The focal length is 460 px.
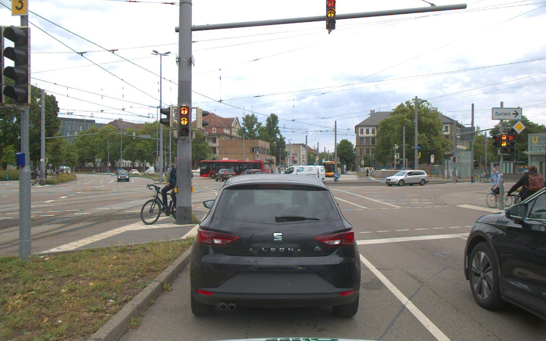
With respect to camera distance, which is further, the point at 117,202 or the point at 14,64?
the point at 117,202

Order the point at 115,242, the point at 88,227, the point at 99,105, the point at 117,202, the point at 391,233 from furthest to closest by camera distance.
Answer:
1. the point at 99,105
2. the point at 117,202
3. the point at 88,227
4. the point at 391,233
5. the point at 115,242

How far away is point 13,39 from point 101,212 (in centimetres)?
1196

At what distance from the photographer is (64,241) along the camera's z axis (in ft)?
33.2

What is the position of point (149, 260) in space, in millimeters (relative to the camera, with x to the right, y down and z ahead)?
(-1934, 1331, 6934)

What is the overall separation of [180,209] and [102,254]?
5.20m

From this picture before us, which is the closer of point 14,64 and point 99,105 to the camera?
point 14,64

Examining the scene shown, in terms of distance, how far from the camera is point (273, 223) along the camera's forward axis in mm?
4220

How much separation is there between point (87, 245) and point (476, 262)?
7312 mm

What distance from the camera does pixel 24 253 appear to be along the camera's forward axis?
8.59m

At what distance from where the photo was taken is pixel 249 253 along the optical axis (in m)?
4.16

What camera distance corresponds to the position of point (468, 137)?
52.8m

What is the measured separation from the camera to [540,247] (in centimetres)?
425

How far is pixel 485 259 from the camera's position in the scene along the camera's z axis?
5.30 meters

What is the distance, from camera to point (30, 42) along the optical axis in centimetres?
671

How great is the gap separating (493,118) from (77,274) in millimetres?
18675

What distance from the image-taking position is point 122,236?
10.5m

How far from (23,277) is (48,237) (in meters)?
5.28

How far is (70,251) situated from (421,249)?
686cm

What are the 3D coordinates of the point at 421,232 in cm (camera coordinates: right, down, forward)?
(379, 161, 1206)

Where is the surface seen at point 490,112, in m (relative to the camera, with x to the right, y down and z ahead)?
(9.29, -2.32, 20.04)

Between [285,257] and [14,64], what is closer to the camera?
[285,257]

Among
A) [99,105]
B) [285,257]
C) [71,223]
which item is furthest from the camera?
[99,105]
